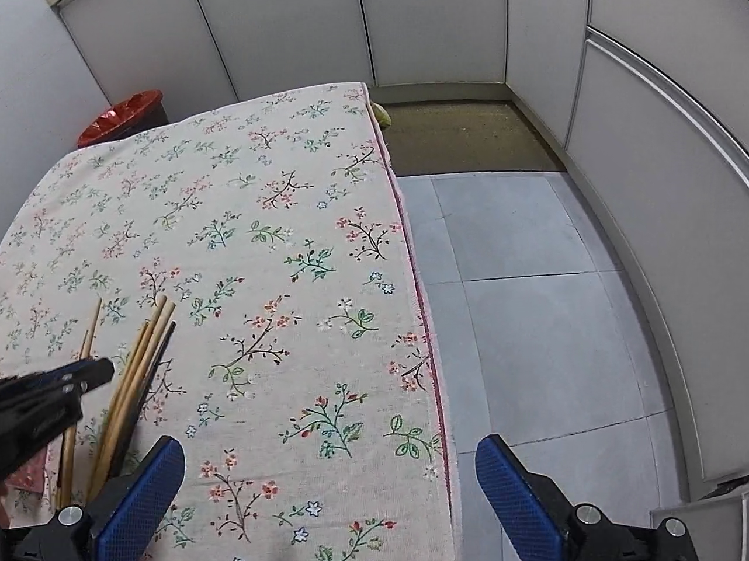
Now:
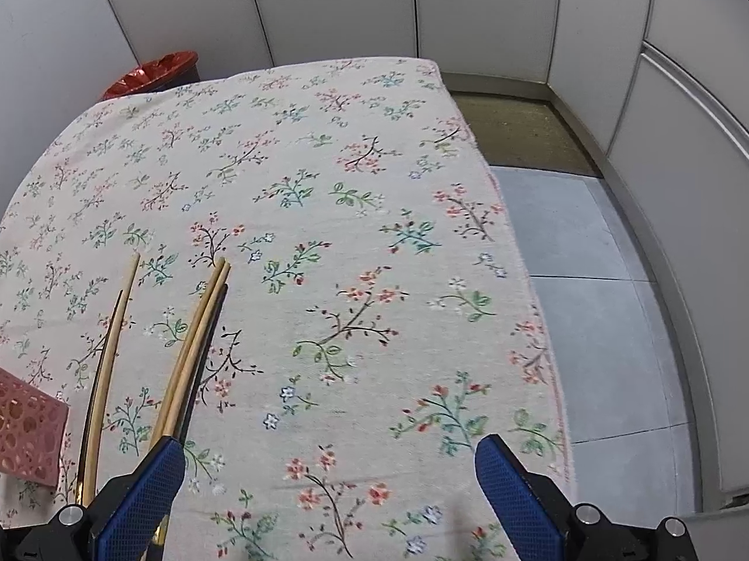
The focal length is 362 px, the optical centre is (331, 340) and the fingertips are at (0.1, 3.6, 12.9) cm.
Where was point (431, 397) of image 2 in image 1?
[313, 407]
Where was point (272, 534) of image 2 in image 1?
[191, 522]
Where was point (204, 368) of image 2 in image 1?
[147, 390]
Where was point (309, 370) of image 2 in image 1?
[219, 388]
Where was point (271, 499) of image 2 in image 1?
[190, 493]
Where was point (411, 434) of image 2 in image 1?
[295, 439]
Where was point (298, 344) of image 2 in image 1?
[212, 367]
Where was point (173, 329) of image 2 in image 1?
[124, 360]
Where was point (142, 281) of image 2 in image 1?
[103, 321]
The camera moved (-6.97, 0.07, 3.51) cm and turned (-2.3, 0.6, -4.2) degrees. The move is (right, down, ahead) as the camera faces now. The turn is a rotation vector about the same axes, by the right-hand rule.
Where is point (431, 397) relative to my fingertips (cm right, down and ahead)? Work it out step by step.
In image 1: (313, 407)
Lens distortion: small
With the camera's turn undone = (313, 407) rotated by (2.3, -0.6, 4.2) degrees = (305, 391)
Shift in x = 305 - 431 = -126 px
Pixels from centre = 305 - 331 = -26 px
Depth = (focal length × move right - pixels from centre × move ahead) / shift = (362 × (-6.97) - (-26) × 3.51) / (-126) = (-2523.14 - (-91.26)) / (-126) = -2431.88 / (-126) = 19.3 cm
Right of the camera ≈ 5.5 cm
Down from the camera ≈ 3.2 cm
From the fingertips = (right, down, depth) - fingertips = (5.5, 3.2, 19.3) - (0.1, 3.6, 12.9) = (5.4, -0.4, 6.4) cm
Would the fingertips close on that exact spot? no
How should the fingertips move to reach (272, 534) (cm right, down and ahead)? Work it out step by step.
In image 1: (191, 522)
Lens distortion: too large to triangulate
Depth ≈ 16.9 cm
Right of the camera ≈ -3.1 cm
Down from the camera ≈ 10.2 cm
From the fingertips = (right, down, depth) - fingertips = (-3.1, 10.2, 16.9) - (0.1, 3.6, 12.9) = (-3.2, 6.6, 4.0) cm
Would the fingertips close on that exact spot? no
